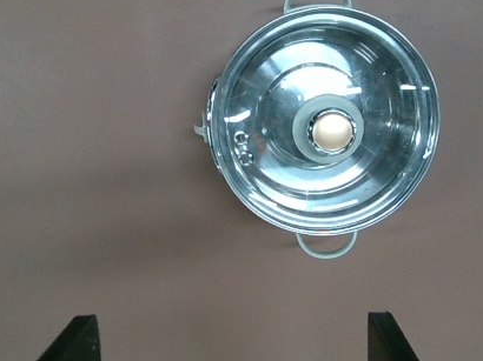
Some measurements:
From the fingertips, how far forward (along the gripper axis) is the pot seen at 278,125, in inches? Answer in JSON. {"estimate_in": 15.0}
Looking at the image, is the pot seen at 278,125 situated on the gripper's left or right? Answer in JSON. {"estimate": "right"}
